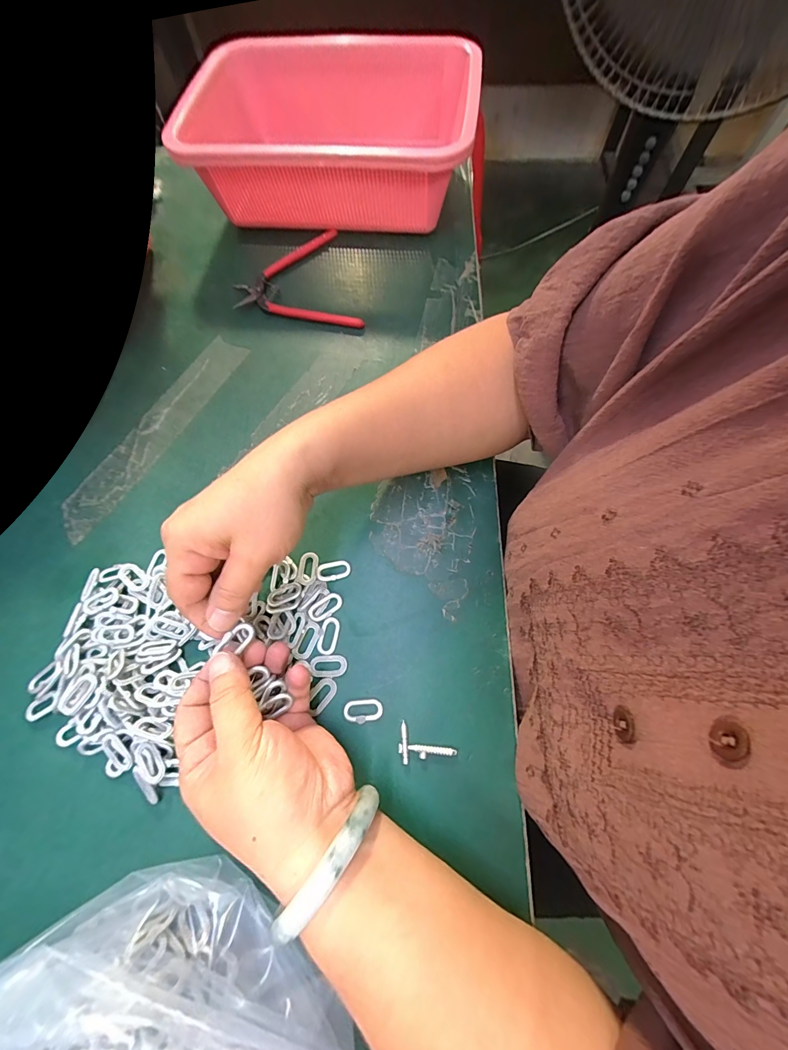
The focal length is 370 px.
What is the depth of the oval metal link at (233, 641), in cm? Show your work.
Opposite edges: (243, 621), (213, 656)
Physical size across the line of sight: about 2.7 cm
Size in pixels = sqrt((243 - 213)^2 + (656 - 621)^2) = 46 px
Distance from the camera = focal length * physical size / size in pixels = 370 * 2.7 / 46 = 21.7 cm
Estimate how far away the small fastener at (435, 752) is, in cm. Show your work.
Opposite edges: (408, 750), (457, 754)
Physical size across the line of sight: about 3.2 cm
Size in pixels = sqrt((457 - 408)^2 + (754 - 750)^2) = 49 px
Distance from the camera = focal length * physical size / size in pixels = 370 * 3.2 / 49 = 24.2 cm
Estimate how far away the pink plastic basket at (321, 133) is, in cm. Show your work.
Opposite edges: (163, 127), (474, 139)
Physical size across the line of sight: about 33.5 cm
Size in pixels = sqrt((474 - 163)^2 + (139 - 127)^2) = 311 px
Distance from the camera = focal length * physical size / size in pixels = 370 * 33.5 / 311 = 39.9 cm
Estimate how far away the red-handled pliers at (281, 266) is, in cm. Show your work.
Opposite edges: (234, 286), (364, 327)
Physical size across the line of sight: about 14.5 cm
Size in pixels = sqrt((364 - 234)^2 + (327 - 286)^2) = 136 px
Distance from the camera = focal length * physical size / size in pixels = 370 * 14.5 / 136 = 39.4 cm
